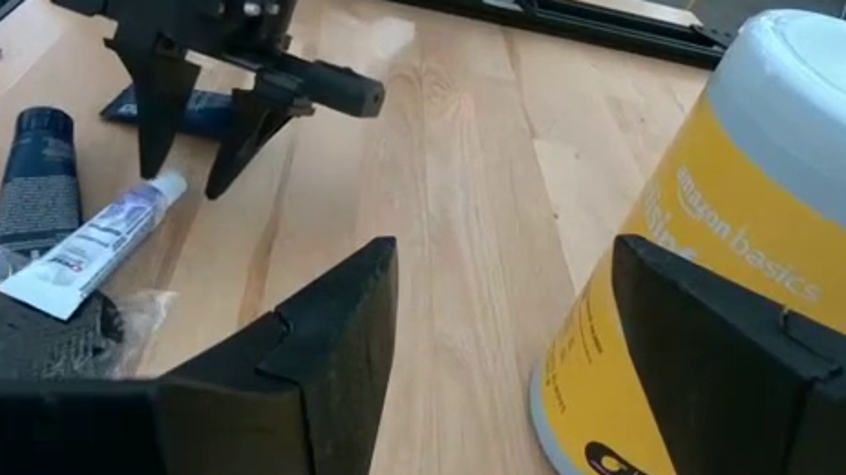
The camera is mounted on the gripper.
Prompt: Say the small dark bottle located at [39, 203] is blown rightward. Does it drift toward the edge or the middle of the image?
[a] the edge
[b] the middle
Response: [b]

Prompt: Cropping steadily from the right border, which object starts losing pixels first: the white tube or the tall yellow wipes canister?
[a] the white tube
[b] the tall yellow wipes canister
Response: [b]

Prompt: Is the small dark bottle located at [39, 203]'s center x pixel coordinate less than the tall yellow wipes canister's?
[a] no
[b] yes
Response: [b]

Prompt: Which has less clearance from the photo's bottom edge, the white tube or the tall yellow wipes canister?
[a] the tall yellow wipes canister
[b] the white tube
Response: [b]

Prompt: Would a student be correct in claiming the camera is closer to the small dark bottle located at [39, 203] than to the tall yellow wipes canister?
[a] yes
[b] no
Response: [b]

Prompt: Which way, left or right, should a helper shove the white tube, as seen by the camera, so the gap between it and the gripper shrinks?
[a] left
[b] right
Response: [b]

